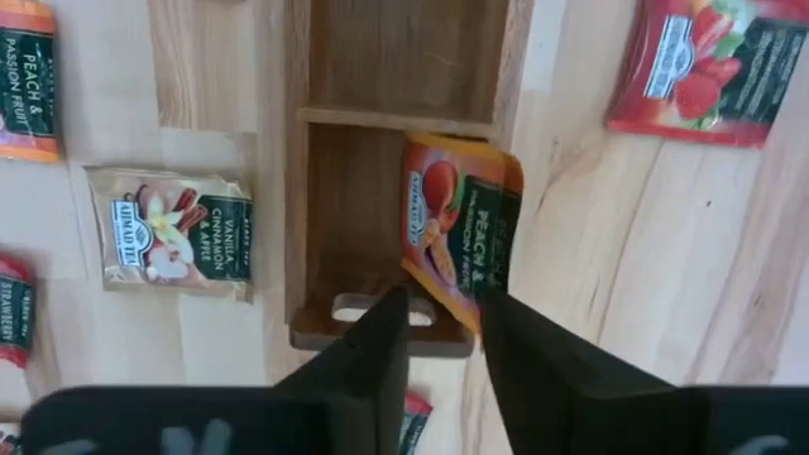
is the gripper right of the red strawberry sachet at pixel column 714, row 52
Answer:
No
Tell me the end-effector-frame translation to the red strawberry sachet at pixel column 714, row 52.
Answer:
12.4 cm to the right, then 6.6 cm up, then 9.8 cm forward
